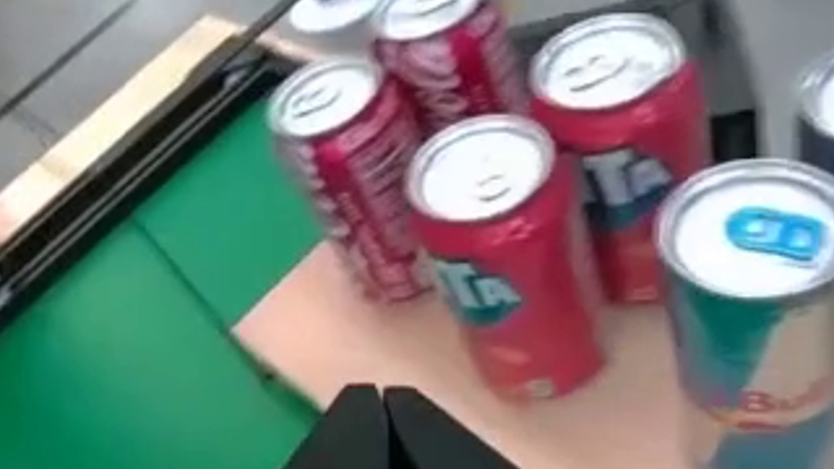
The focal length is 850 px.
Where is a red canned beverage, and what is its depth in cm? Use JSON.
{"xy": [491, 181], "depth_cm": 31.4}
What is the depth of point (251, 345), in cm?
47.8
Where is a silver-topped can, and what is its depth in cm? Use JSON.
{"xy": [340, 113], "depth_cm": 37.3}
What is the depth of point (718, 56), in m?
0.904
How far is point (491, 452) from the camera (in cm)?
8.4
